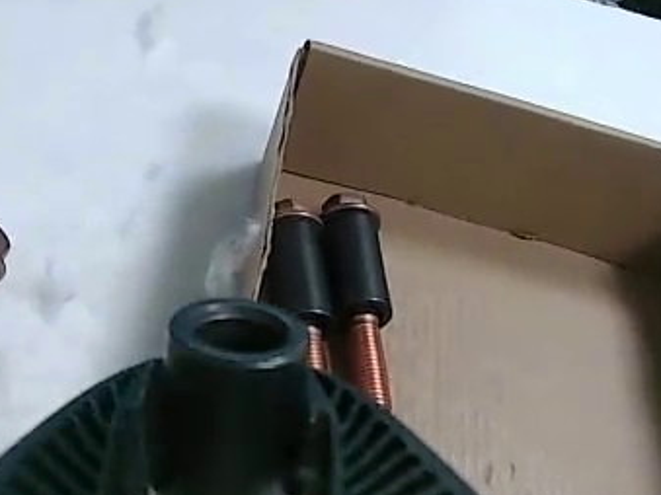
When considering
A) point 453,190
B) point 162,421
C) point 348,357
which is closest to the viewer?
point 162,421

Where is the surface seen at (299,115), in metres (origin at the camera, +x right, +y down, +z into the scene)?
(-0.010, -0.042, 0.281)

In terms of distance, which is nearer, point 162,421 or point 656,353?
point 162,421

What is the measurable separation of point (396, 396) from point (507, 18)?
218mm

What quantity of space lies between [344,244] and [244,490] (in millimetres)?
141

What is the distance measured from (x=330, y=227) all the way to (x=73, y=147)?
87mm

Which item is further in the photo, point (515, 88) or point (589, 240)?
point (515, 88)

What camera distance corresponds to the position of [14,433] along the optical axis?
208mm

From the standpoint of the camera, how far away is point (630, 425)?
0.852 feet

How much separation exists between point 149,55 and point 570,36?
0.19 meters

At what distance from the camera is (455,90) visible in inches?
10.64

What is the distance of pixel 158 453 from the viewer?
12.1 centimetres

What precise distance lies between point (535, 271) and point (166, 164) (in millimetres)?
124

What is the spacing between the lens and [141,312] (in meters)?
0.24

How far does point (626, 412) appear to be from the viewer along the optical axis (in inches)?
10.35

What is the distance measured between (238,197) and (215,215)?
1.2cm

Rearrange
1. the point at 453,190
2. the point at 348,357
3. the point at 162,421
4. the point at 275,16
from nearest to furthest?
1. the point at 162,421
2. the point at 348,357
3. the point at 453,190
4. the point at 275,16

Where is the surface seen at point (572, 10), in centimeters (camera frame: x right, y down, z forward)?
(11.0, -10.9, 41.8)

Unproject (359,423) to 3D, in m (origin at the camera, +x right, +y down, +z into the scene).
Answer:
(0.004, 0.024, 0.119)

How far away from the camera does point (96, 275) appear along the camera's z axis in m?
0.24

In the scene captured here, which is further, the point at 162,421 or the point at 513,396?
the point at 513,396

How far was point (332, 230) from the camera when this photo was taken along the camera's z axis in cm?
26.1

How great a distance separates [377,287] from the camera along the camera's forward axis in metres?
0.25
